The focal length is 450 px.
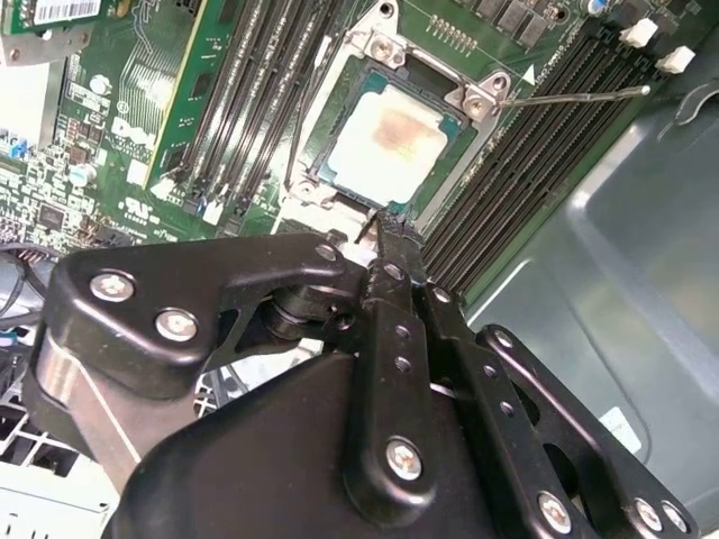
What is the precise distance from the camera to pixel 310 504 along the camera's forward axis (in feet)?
0.184

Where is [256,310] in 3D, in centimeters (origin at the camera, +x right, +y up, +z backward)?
(-2.5, -1.1, -10.9)

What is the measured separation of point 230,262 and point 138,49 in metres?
0.141

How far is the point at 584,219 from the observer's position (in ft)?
0.675

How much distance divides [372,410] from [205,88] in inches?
6.16

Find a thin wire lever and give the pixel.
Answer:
(575,97)

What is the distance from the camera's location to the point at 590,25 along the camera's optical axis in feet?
0.571

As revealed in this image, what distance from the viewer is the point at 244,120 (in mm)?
195

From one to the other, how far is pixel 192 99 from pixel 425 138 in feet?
0.317

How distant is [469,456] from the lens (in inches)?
3.05

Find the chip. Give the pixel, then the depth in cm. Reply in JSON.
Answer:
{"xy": [388, 139], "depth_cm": 19.4}

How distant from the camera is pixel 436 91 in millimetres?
189

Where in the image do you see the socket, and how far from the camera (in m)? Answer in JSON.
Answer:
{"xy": [382, 51], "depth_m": 0.177}

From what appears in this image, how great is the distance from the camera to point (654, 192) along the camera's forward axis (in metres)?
0.178

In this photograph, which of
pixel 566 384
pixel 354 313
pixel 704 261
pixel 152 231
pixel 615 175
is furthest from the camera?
pixel 152 231

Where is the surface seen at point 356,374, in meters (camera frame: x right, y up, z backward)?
(0.000, -0.019, -0.081)

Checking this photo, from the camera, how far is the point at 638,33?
0.162 meters

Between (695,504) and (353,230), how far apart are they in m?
0.158

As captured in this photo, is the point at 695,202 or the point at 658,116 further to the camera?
the point at 658,116

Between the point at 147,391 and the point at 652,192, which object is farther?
the point at 652,192
